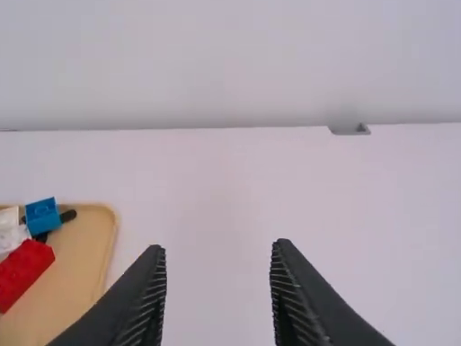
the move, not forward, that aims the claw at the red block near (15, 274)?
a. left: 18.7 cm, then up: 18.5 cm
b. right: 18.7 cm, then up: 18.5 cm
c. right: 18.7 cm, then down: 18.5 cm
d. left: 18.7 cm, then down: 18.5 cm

d. left: 18.7 cm, then down: 18.5 cm

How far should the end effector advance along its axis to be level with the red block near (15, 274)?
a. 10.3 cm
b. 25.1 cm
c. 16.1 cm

c. 16.1 cm

